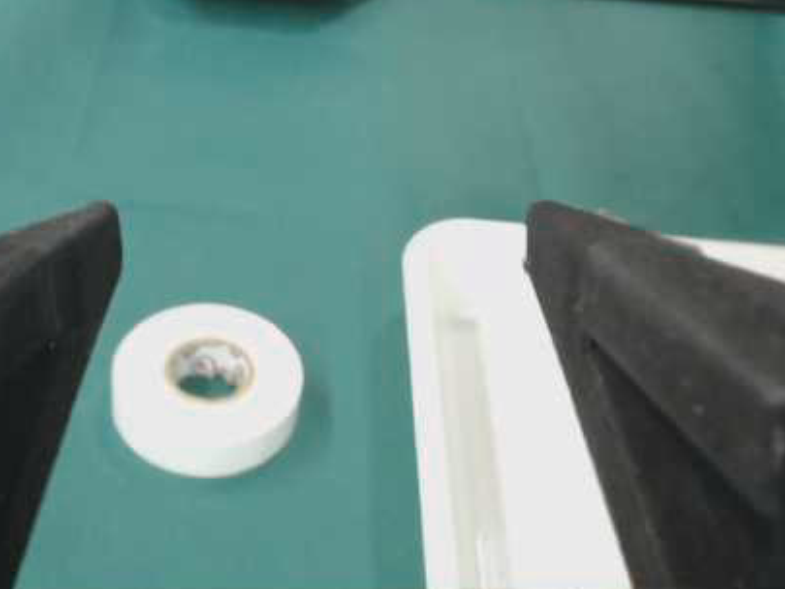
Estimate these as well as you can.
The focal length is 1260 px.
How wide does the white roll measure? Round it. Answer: 7 cm.
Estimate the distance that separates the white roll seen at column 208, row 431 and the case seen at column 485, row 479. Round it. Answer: 11 cm.
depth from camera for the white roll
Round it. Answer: 47 cm.
